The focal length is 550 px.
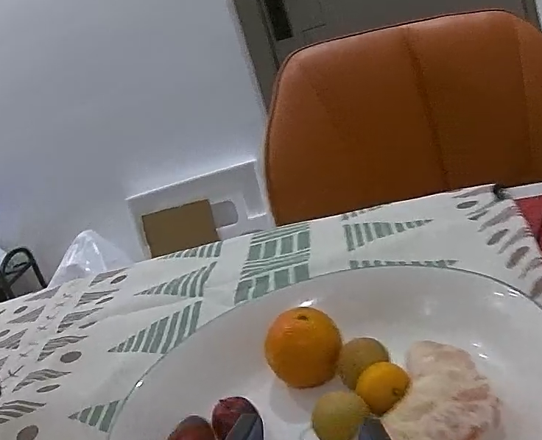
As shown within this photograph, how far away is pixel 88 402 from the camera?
326mm

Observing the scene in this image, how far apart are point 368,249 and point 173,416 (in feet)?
0.683

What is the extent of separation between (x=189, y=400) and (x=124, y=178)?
163.6 cm

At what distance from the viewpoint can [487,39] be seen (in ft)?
2.319

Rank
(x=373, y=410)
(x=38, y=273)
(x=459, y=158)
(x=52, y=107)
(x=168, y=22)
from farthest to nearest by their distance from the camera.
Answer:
(x=38, y=273), (x=52, y=107), (x=168, y=22), (x=459, y=158), (x=373, y=410)

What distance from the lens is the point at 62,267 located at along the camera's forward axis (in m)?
1.730

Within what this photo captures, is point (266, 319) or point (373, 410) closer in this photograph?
point (373, 410)

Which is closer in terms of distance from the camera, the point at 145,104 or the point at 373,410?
the point at 373,410

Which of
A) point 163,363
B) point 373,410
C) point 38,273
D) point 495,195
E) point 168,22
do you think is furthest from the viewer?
point 38,273

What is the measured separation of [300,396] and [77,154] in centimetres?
171.2

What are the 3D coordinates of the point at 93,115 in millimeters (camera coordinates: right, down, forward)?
(-591, -359, 1760)

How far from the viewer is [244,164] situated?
173.7cm

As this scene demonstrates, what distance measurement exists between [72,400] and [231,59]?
1454 millimetres

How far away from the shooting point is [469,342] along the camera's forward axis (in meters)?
0.249

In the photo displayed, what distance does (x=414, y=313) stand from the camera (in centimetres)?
28.0

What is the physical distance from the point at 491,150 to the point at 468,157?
0.034 metres

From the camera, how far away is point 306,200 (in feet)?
2.239

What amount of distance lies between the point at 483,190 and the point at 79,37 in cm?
156.9

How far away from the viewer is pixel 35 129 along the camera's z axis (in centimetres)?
179.6

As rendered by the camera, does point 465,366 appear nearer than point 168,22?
Yes

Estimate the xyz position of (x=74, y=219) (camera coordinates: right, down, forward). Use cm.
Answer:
(-70.8, -1.6, 189.5)

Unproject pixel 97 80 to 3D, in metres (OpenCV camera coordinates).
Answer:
(-0.571, -0.470, 1.718)

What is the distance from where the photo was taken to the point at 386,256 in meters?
0.394
